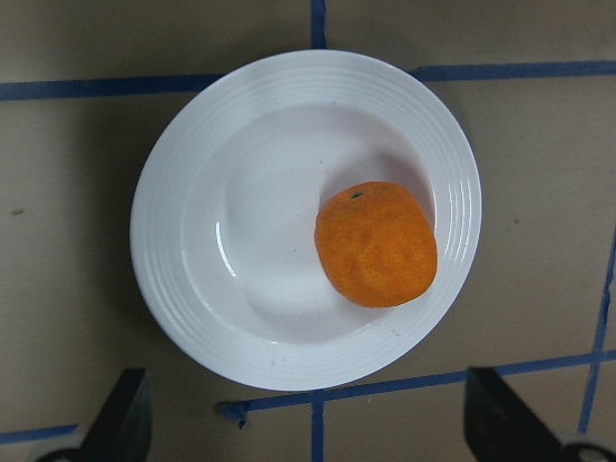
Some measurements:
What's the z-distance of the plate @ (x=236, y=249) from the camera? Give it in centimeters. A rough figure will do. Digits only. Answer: 36
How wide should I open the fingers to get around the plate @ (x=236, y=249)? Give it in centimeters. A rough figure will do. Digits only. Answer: 24
